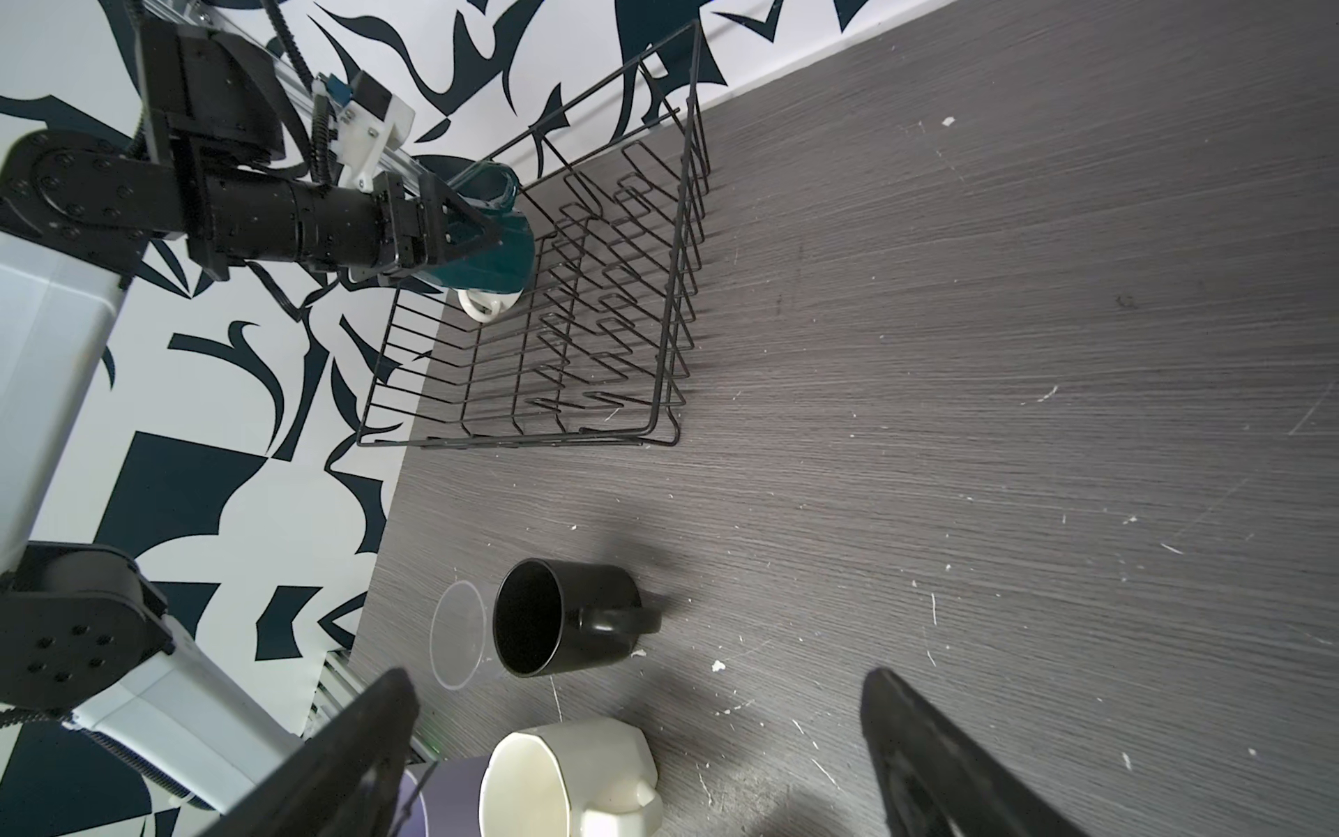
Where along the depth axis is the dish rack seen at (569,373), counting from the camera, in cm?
52.9 centimetres
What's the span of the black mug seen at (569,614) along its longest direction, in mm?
121 millimetres
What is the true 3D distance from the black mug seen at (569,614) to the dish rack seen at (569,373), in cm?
26.5 centimetres
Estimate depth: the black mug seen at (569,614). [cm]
33.8 centimetres
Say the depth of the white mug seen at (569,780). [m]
0.287 metres
